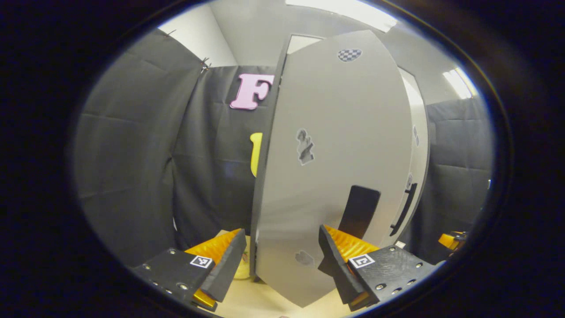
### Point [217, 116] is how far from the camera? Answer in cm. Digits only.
83.8

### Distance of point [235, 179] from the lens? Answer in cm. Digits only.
84.9

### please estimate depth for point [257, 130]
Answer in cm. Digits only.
85.8

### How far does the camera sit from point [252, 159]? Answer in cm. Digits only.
84.0

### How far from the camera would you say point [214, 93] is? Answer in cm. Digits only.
83.5

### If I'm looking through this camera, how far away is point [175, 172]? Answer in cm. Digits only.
75.3

